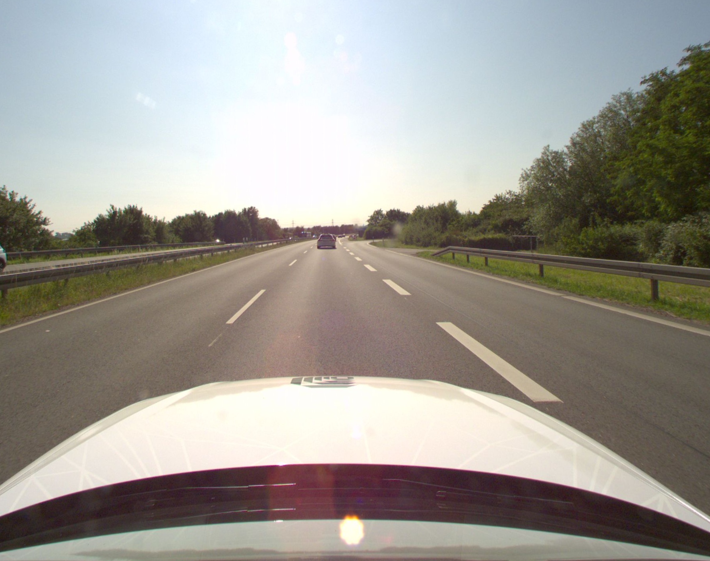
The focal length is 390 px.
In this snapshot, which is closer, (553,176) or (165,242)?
(553,176)

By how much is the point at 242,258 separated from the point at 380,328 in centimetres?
1945

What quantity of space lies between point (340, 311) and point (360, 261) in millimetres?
13437

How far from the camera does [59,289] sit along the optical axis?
29.4ft

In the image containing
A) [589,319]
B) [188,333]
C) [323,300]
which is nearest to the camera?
[188,333]

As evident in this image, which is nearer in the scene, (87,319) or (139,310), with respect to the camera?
(87,319)

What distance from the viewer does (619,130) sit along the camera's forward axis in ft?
95.1

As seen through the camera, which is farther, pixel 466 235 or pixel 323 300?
pixel 466 235

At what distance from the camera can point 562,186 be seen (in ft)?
120

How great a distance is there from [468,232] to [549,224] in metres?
16.7

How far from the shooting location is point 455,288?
426 inches

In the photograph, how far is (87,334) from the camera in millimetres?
5821

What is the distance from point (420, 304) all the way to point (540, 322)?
2.34m

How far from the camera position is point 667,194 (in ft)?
62.1

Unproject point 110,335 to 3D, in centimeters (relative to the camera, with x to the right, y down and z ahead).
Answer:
(-376, 84, 568)

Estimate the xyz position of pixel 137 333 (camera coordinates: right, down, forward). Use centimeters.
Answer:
(-345, 82, 588)

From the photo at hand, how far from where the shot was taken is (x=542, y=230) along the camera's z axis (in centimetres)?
3278

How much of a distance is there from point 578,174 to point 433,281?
82.9 feet

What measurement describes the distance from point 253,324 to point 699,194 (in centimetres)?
2105

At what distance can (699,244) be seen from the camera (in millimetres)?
16023

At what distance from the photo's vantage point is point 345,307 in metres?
8.05

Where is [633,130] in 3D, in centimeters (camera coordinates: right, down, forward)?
(1781, -964, 2581)

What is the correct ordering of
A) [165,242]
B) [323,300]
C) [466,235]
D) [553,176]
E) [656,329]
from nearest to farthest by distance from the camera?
[656,329], [323,300], [553,176], [466,235], [165,242]
